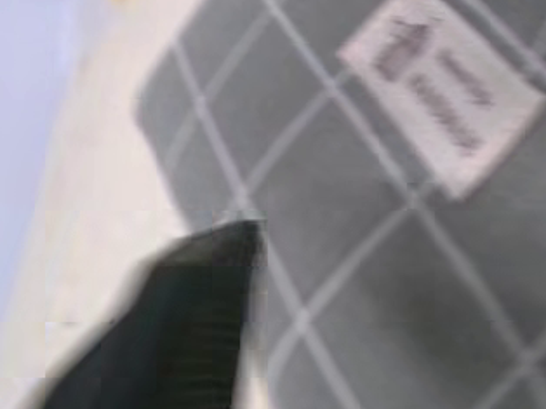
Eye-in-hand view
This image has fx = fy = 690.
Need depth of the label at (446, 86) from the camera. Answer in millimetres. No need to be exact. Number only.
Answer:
130
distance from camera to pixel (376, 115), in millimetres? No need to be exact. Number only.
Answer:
143
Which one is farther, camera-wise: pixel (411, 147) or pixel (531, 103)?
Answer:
pixel (411, 147)
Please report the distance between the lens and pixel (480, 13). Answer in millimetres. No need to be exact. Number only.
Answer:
129
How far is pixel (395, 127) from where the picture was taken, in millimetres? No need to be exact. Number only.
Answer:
137
